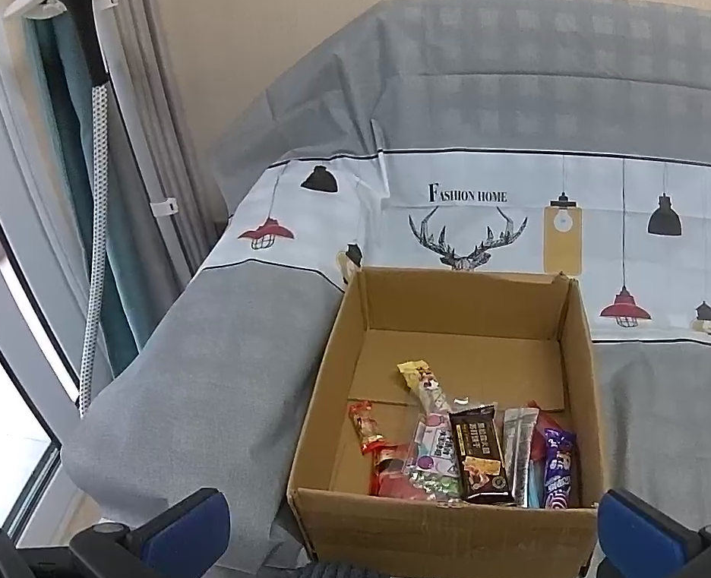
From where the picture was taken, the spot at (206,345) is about 595 millimeters away.
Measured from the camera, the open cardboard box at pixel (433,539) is 474 millimeters away.
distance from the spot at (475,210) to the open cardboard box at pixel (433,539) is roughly 550 millimeters
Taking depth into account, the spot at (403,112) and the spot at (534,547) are 678 millimeters apart.
